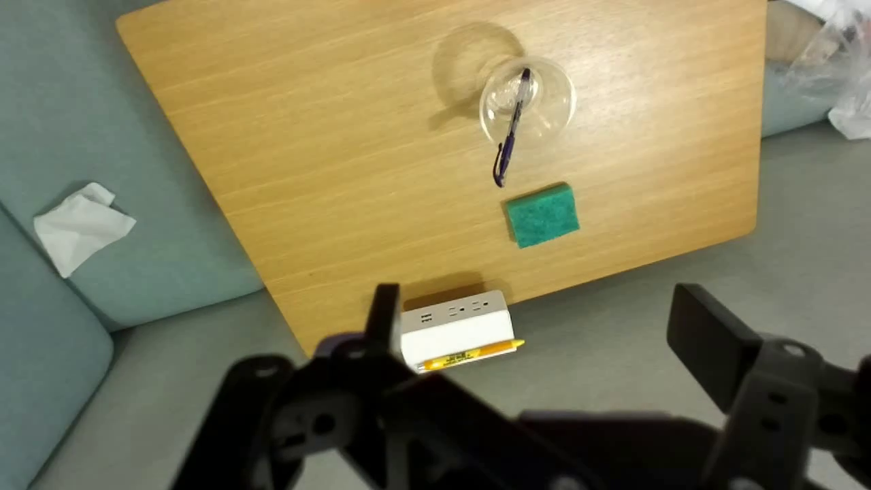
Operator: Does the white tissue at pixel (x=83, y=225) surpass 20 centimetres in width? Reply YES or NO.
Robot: NO
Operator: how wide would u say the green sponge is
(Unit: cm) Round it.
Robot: 8
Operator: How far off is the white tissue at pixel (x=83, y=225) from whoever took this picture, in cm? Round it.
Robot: 83
